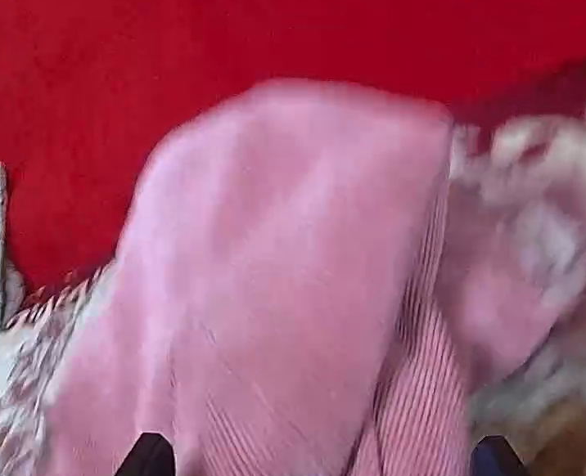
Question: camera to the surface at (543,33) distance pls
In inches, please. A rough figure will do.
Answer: I'd say 12 inches.

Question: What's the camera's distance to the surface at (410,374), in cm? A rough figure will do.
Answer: Roughly 12 centimeters from the viewpoint.

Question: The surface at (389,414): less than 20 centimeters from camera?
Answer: Yes.

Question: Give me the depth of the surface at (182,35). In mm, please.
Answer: Close to 505 millimeters.

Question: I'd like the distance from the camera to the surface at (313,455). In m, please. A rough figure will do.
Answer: 0.11 meters or so.

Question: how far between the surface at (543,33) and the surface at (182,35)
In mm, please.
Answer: I'd say 360 millimeters.

